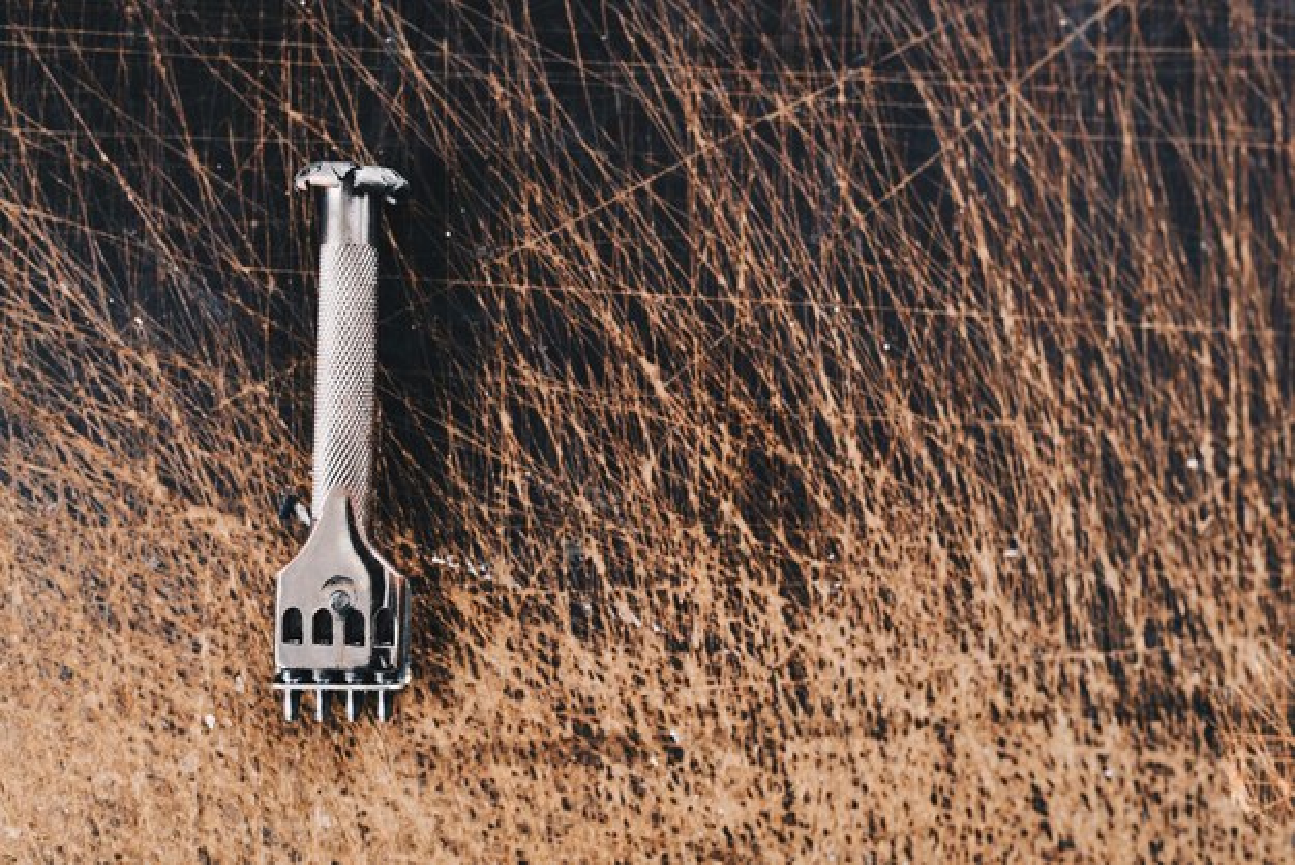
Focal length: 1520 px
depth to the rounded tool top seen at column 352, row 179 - 0.31 m
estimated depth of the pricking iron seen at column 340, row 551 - 0.31 m
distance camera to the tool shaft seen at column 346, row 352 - 0.31 m
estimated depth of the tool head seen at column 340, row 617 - 0.31 m
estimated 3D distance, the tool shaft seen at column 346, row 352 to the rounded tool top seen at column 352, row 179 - 0.04 m
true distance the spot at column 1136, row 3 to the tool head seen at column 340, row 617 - 0.22 m
